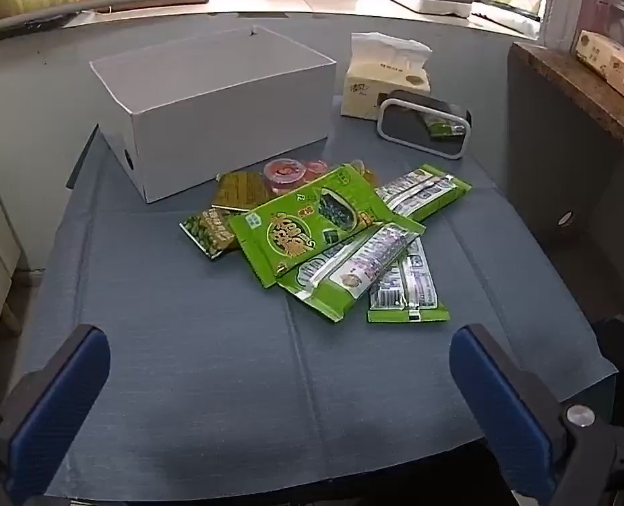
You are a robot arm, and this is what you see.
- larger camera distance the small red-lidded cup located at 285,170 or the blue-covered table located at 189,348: The small red-lidded cup.
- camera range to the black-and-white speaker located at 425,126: 57.0 centimeters.
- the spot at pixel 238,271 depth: 41.1 centimeters.
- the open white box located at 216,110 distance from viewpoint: 44.2 centimeters.
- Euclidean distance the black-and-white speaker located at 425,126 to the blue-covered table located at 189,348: 44.4 centimeters.
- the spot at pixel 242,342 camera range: 35.5 centimeters.
